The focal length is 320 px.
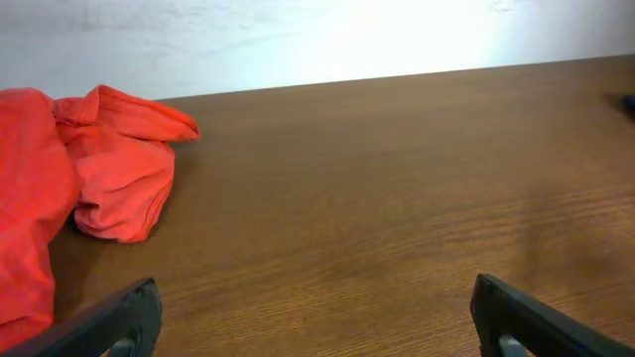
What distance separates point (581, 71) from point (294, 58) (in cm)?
61.1

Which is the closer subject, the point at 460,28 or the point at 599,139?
the point at 599,139

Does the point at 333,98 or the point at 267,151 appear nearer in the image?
the point at 267,151

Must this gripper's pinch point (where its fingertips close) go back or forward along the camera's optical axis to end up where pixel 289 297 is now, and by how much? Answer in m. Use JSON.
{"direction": "forward", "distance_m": 0.156}

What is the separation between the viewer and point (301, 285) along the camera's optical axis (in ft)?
0.855

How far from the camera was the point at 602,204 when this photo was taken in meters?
0.342

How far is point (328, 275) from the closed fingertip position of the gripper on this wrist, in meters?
0.180

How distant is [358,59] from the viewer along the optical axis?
1.976 ft

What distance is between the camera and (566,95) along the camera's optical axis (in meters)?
0.574

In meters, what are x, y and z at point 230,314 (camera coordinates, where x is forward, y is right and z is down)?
(0.240, -0.065, 0.101)

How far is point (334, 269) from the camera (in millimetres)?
273

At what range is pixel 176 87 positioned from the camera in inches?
21.50

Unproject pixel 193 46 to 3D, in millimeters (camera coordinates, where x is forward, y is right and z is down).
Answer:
(514, -200, -214)

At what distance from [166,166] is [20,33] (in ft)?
1.106

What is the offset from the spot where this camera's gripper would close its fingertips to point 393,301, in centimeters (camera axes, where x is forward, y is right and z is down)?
(15.4, 5.9, 6.2)

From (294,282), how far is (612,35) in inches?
36.45

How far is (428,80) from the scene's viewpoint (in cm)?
62.0

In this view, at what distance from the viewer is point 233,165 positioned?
0.392m

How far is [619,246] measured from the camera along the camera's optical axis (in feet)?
0.971

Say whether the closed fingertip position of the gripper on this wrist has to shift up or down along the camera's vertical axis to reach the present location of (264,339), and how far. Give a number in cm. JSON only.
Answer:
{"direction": "down", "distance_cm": 7.9}

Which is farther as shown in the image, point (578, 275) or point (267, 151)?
point (267, 151)

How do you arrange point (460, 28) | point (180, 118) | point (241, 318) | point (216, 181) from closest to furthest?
1. point (241, 318)
2. point (216, 181)
3. point (180, 118)
4. point (460, 28)

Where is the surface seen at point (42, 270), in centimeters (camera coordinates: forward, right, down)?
(23.2, -20.1, 6.6)

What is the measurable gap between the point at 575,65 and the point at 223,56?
2.455 ft

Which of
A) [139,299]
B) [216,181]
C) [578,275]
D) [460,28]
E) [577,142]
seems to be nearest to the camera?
[139,299]

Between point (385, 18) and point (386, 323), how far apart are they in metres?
0.518
